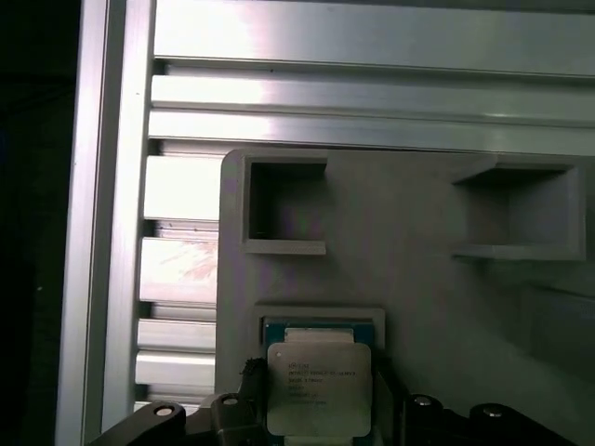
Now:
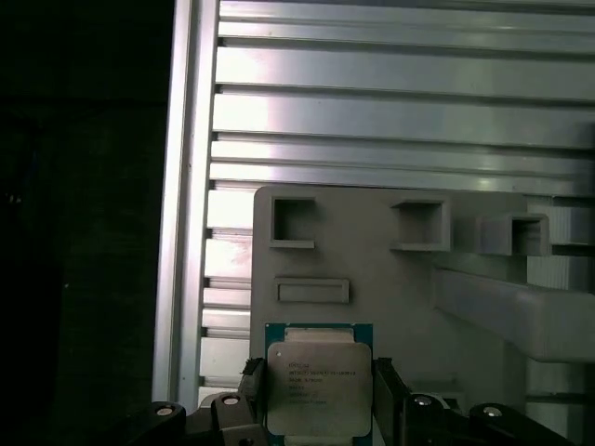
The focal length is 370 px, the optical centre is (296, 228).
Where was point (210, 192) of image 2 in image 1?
[150, 159]
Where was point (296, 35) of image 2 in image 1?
out of view
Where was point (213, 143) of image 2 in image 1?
[155, 79]
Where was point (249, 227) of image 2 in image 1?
[215, 217]
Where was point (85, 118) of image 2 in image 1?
[60, 101]
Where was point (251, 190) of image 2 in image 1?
[217, 157]
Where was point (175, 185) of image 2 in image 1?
[91, 147]
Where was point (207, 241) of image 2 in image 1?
[145, 239]
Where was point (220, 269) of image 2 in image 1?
[167, 287]
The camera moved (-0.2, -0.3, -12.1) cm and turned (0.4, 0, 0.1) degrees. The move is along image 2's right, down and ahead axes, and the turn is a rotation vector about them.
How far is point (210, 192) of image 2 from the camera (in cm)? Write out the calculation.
Same point in image 1: (150, 159)
Lens distortion: small
Without the rotation = (150, 159) rotated by (-0.4, 0, -0.1) degrees = (150, 162)
Parallax in x = 150 − 210 = -60 px
Pixels from centre = 150 − 296 = -146 px
Depth = (focal length × move right − pixels from centre × move ahead) / parallax = (370 × (-0.2) − (-146) × (-12.1)) / (-60) = (-74 − 1766.6) / (-60) = -1840.6 / (-60) = 30.7 cm
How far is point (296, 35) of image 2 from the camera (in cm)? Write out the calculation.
Same point in image 1: out of view, so can't triangulate
Estimated depth ≈ 30.4 cm
